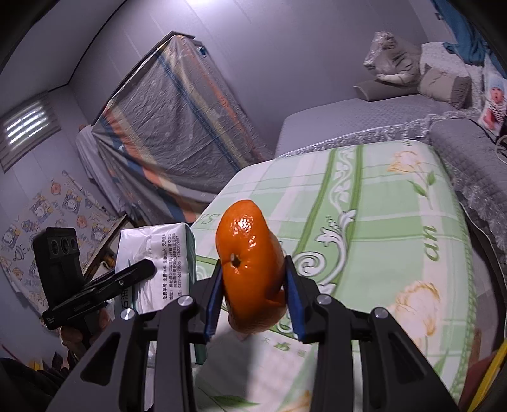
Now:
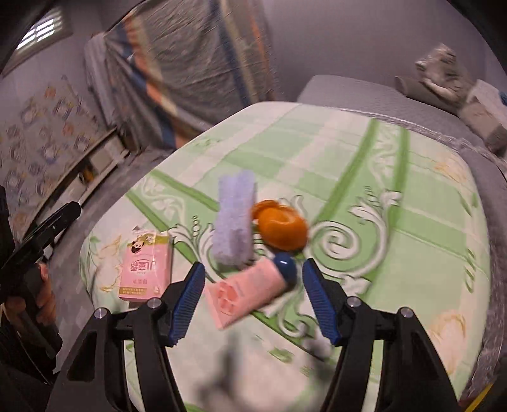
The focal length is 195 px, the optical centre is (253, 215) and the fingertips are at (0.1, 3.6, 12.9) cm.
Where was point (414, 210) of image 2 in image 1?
[368, 218]
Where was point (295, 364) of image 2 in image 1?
[292, 350]
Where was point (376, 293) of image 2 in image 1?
[341, 290]
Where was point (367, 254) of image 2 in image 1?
[331, 266]
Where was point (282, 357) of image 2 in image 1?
[283, 347]
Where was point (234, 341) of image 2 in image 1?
[251, 345]
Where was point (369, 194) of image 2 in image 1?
[330, 221]
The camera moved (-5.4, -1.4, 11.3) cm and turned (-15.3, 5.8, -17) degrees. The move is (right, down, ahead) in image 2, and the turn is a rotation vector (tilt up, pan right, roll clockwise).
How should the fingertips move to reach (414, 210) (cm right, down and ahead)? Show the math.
Same point in image 1: (368, 218)
Lens distortion: too large to triangulate
Estimated depth ≈ 20.8 cm
Right of the camera ≈ 23.0 cm
Down from the camera ≈ -0.8 cm
From the fingertips = (right, down, depth) - fingertips = (23.0, -0.8, 20.8) - (0.1, 3.6, 12.9) = (22.9, -4.4, 7.9) cm
Would closing now pinch that exact spot? no
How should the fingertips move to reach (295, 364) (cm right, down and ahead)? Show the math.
Same point in image 1: (292, 350)
Lens distortion: noticeable, but triangulation still works here
With the camera's turn undone = (292, 350) rotated by (15.3, -5.8, 17) degrees = (240, 286)
Disparity in y = 286 - 364 = -78 px
Pixels from centre = 286 - 215 = 71 px
Depth = (focal length * move down - pixels from centre * move ahead) / disparity = (195 * (-1.4) - 71 * 11.3) / (-78) = (-273 - 802.3) / (-78) = -1075.3 / (-78) = 13.8 cm
Right of the camera ≈ 3.8 cm
Down from the camera ≈ 13.6 cm
From the fingertips = (right, down, depth) - fingertips = (3.8, 13.6, 13.8) - (0.1, 3.6, 12.9) = (3.7, 10.0, 0.9) cm
Would closing now pinch that exact spot? no
